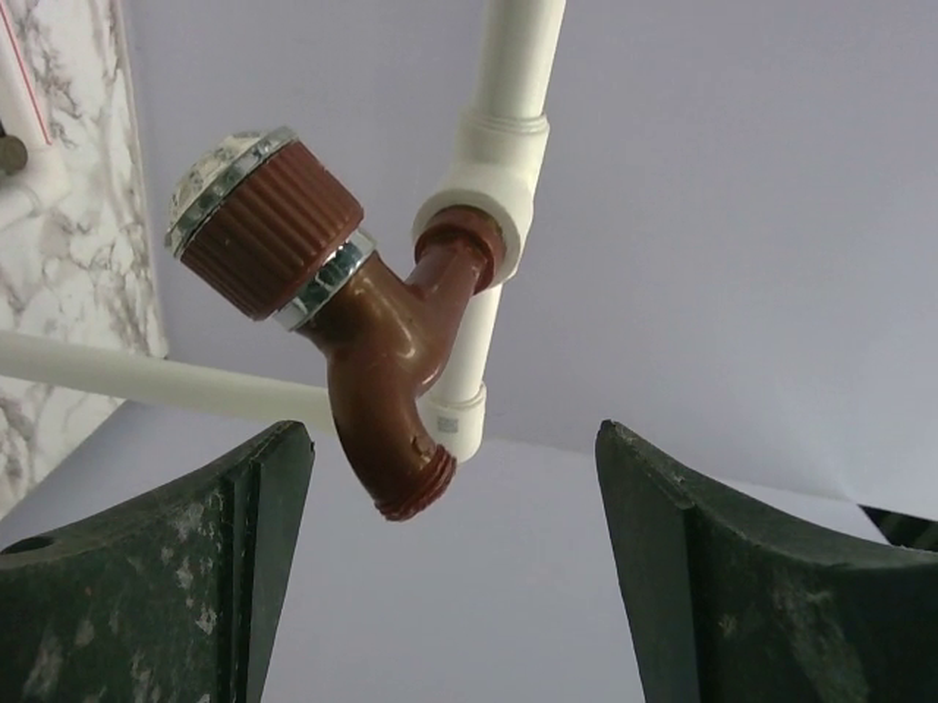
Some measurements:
(1) What left-right shift would put the TCP in line with the white T-fitting at [491, 169]?
Solution: 0.012 m to the right
